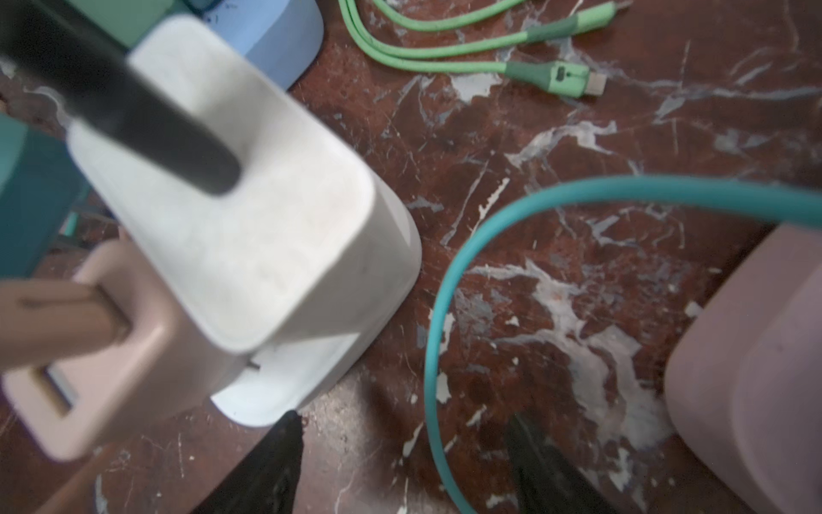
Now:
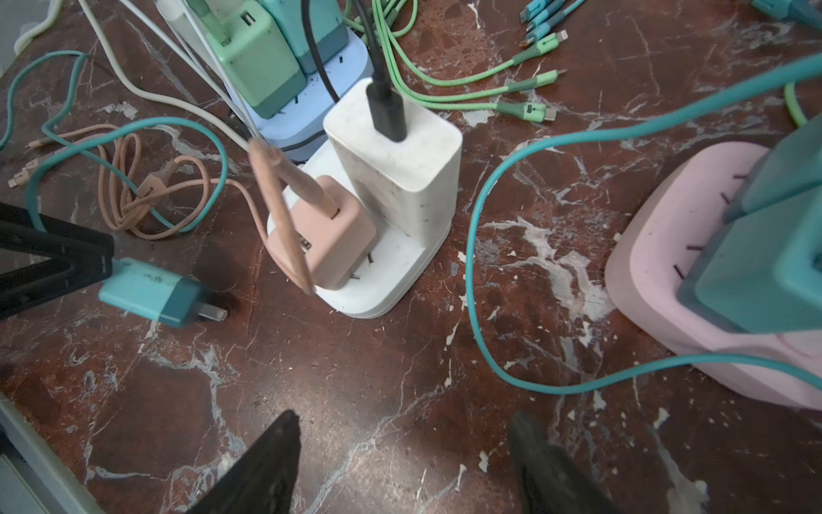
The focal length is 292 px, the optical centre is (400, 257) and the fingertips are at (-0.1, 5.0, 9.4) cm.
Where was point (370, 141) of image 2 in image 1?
[158, 189]
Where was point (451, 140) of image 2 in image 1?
[345, 202]
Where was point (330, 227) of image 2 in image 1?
[116, 367]
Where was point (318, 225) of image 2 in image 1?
[89, 366]
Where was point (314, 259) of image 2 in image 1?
[78, 434]
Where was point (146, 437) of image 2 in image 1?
out of view
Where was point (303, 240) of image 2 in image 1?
[57, 399]
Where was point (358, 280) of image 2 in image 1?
[258, 370]
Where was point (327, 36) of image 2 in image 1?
out of view
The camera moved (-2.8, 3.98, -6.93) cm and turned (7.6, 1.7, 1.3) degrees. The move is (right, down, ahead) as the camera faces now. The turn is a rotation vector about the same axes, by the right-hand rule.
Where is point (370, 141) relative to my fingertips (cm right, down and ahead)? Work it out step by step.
Same point in image 1: (158, 189)
Lens distortion: small
With the camera's turn undone = (158, 189) rotated by (-7.6, -1.7, -1.3) degrees = (147, 233)
Shift in x = 147 − 370 = -223 px
Pixels from centre = 147 − 400 = -253 px
Depth = (focal length × move right − pixels from centre × move ahead) / shift = (292 × (-2.8) − (-253) × (-6.93)) / (-223) = (-817.6 − 1753.29) / (-223) = -2570.89 / (-223) = 11.5 cm
Right of the camera ≈ -1.2 cm
Down from the camera ≈ -4.3 cm
Offset = (right, down, depth) − fingertips = (-1.2, -4.3, 11.5) − (-0.1, 5.0, 9.4) = (-1.1, -9.3, 2.1) cm
Is that point where the fingertips would close? no
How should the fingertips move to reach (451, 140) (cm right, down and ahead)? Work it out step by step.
Same point in image 1: (345, 202)
Lens distortion: small
With the camera's turn undone = (345, 202) rotated by (-7.6, -1.7, -1.3) degrees = (336, 242)
Shift in x = 336 − 451 = -115 px
Pixels from centre = 336 − 400 = -64 px
Depth = (focal length × move right − pixels from centre × move ahead) / shift = (292 × (-2.8) − (-64) × (-6.93)) / (-115) = (-817.6 − 443.52) / (-115) = -1261.12 / (-115) = 11.0 cm
Right of the camera ≈ 1.9 cm
Down from the camera ≈ -4.2 cm
Offset = (right, down, depth) − fingertips = (1.9, -4.2, 11.0) − (-0.1, 5.0, 9.4) = (2.0, -9.2, 1.6) cm
Is that point where the fingertips would close? no
